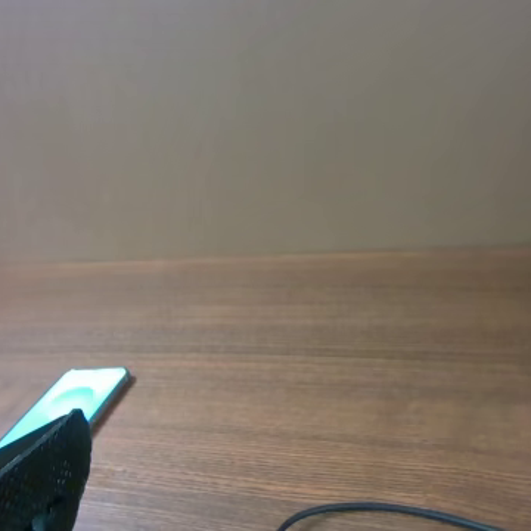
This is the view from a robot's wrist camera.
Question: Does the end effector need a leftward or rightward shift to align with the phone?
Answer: Left.

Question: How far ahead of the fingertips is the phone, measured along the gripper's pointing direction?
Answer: 10.4 inches.

